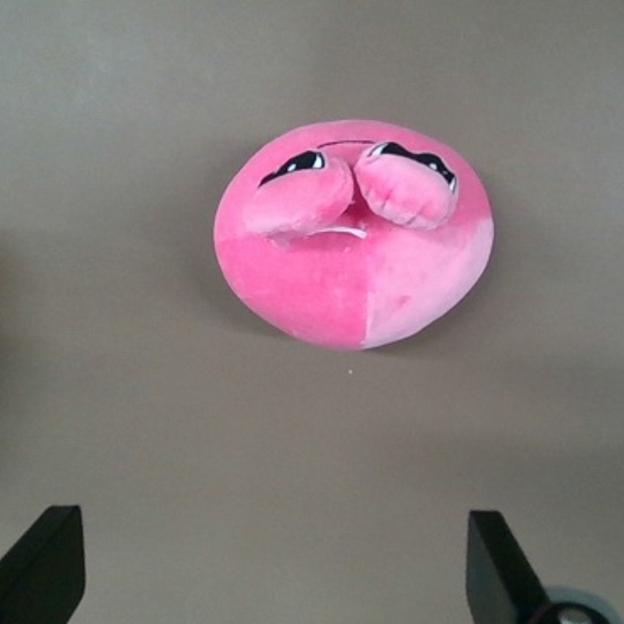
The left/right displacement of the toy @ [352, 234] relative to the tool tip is 2.8 cm to the right.
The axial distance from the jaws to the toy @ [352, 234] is 21.9 cm.
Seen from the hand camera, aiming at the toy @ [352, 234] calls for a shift up.
